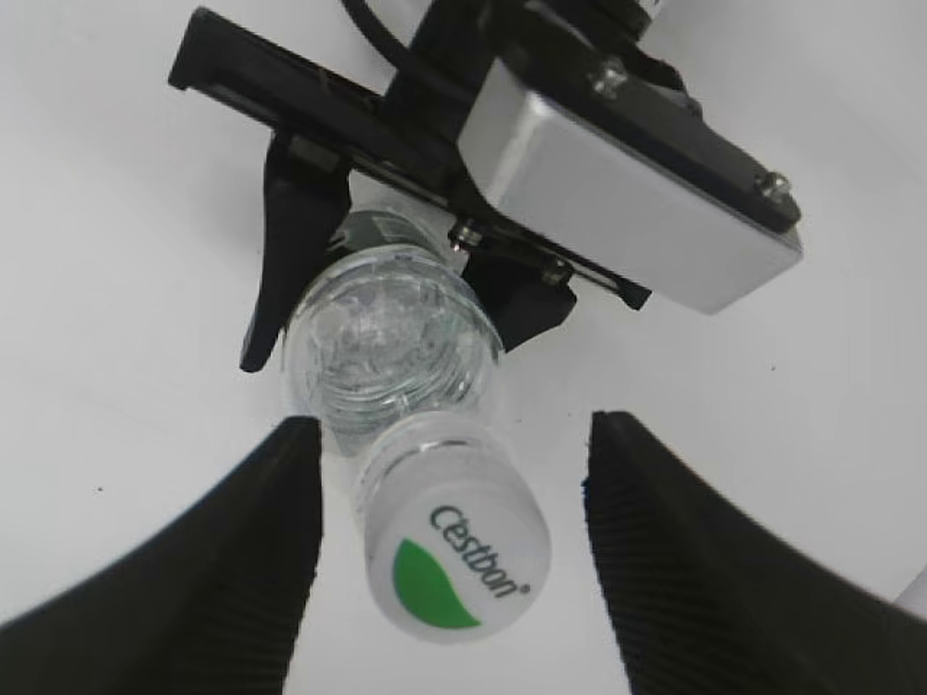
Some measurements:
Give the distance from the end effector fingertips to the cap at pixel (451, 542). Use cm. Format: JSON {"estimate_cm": 1.4}
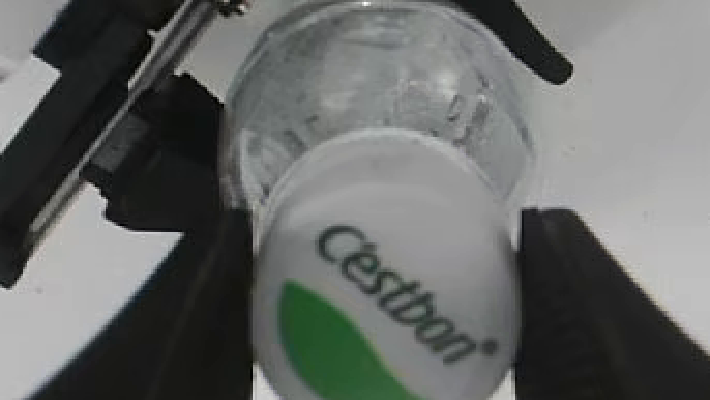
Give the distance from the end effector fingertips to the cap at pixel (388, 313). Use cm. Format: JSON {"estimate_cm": 0.7}
